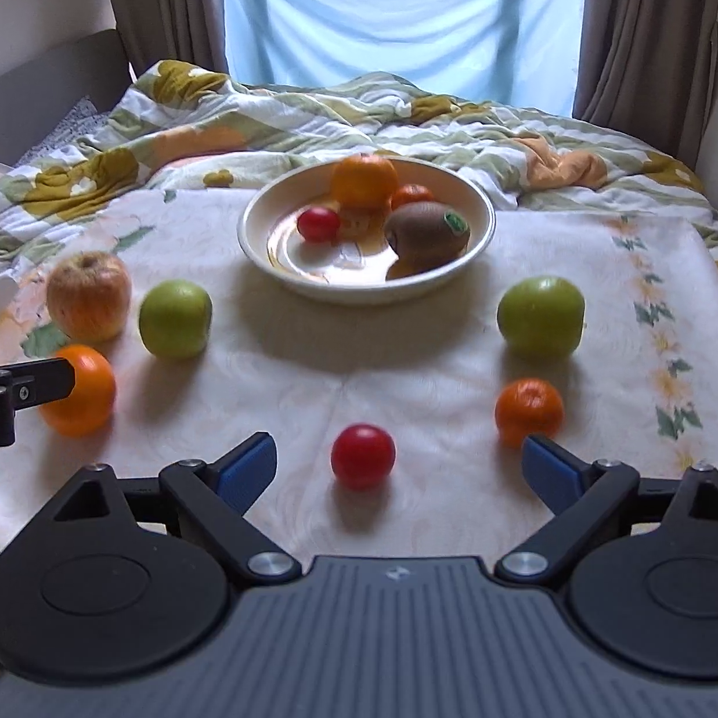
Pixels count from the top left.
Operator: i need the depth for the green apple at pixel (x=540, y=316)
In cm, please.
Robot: 23.4 cm.
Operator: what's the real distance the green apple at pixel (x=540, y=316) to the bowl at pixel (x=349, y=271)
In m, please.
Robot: Straight line: 0.141 m.
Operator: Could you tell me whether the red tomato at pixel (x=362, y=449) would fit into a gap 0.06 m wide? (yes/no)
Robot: Yes
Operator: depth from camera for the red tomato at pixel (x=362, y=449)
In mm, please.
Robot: Depth: 194 mm.
